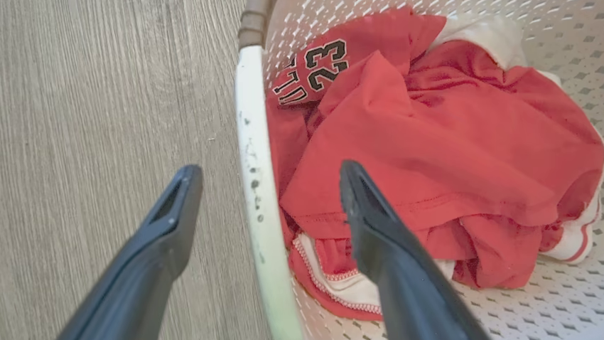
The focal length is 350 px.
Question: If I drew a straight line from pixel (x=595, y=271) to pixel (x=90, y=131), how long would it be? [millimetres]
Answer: 370mm.

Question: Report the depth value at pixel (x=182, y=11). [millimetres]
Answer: 278mm.

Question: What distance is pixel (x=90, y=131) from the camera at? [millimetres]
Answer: 256mm.

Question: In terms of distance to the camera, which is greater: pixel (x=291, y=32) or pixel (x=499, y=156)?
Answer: Pixel (x=499, y=156).

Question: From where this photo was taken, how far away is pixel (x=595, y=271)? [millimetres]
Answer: 244mm.

